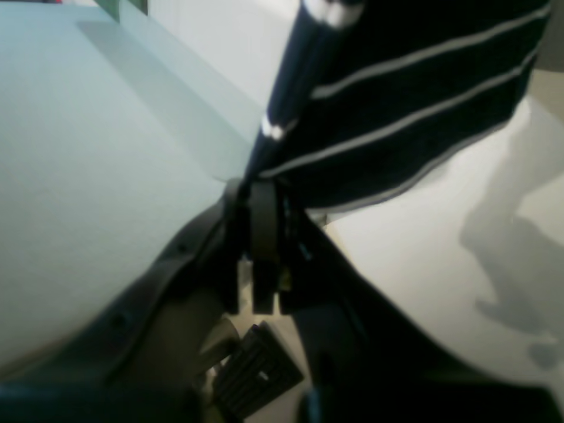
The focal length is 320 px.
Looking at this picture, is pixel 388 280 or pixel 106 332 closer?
pixel 106 332

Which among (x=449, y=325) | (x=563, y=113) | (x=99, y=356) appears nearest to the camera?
(x=99, y=356)

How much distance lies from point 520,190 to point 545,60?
0.297ft

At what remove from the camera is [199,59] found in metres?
0.561

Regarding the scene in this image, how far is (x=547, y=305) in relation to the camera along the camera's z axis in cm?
26.8

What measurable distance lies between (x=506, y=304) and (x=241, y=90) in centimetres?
42.5

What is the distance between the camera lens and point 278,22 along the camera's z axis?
0.386 meters

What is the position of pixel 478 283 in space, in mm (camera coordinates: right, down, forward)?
(179, 66, 306)

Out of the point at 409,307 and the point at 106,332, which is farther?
the point at 409,307

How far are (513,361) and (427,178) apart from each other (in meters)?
0.183

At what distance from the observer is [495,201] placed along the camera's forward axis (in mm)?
273

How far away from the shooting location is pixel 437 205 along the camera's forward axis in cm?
31.1

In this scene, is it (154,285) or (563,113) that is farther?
(563,113)

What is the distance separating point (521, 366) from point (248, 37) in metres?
0.480

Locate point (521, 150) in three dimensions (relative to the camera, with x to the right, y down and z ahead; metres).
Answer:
(0.175, -0.045, 0.248)

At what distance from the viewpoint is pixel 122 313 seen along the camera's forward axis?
6.1 cm

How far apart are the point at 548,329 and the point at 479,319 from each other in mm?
53

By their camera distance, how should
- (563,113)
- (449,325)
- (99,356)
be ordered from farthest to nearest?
(449,325) > (563,113) > (99,356)

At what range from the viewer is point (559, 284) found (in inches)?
10.12

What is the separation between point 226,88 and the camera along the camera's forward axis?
0.512 meters

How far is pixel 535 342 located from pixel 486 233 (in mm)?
101

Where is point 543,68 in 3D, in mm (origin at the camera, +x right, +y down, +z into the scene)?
(170, -94, 222)

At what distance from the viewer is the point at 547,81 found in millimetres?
223
